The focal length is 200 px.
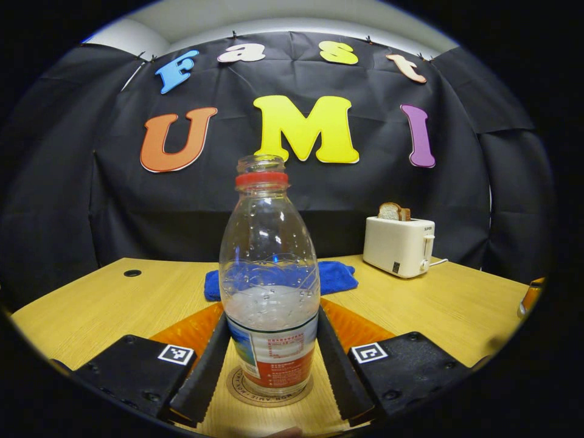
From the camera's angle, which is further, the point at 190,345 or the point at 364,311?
the point at 364,311

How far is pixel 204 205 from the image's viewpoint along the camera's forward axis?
52.1cm

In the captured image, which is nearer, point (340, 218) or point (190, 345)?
point (190, 345)

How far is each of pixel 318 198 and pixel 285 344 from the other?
526mm

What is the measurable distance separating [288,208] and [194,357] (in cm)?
10.0

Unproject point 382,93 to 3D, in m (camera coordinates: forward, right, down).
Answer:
(0.609, 0.410, -0.613)

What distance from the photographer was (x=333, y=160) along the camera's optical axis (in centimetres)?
59.2

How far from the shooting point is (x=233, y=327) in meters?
0.095

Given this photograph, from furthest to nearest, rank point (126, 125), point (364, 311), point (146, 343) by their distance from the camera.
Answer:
point (126, 125)
point (364, 311)
point (146, 343)

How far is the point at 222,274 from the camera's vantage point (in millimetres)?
100

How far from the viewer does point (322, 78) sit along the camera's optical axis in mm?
583

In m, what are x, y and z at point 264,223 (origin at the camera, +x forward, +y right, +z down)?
(0.097, -0.014, 0.003)

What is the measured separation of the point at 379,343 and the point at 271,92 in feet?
2.464

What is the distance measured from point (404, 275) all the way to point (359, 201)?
305 millimetres

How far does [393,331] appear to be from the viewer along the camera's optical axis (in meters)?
0.214

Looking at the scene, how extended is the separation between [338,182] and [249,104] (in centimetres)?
42.0

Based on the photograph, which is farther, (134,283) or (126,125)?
(126,125)

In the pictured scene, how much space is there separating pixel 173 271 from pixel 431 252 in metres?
0.695

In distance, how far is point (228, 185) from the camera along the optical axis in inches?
20.96

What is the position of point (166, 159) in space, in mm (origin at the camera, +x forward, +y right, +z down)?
(505, -397, -224)

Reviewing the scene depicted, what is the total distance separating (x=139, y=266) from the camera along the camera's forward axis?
1.386ft

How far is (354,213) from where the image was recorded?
2.002ft

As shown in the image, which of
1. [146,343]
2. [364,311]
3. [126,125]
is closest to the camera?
[146,343]
